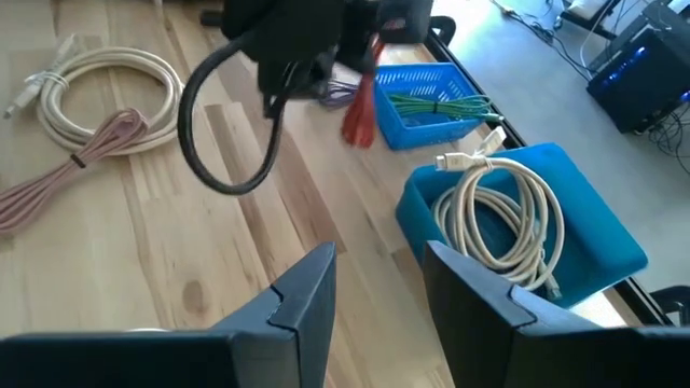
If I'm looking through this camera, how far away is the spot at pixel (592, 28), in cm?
~298.8cm.
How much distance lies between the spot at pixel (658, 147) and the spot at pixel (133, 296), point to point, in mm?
~3105mm.
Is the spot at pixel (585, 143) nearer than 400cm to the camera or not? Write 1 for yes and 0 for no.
1
